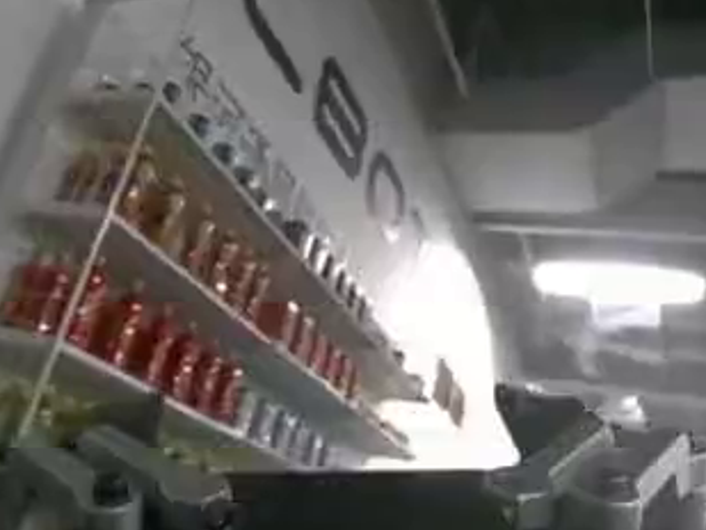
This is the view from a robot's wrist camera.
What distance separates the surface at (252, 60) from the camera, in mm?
2875 millimetres
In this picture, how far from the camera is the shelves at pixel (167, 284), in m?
1.950 metres
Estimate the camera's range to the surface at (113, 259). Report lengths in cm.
180.9 centimetres
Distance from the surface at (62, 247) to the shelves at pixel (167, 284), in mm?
306 millimetres
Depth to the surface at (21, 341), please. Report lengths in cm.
155.6 centimetres
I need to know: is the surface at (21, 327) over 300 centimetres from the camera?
no
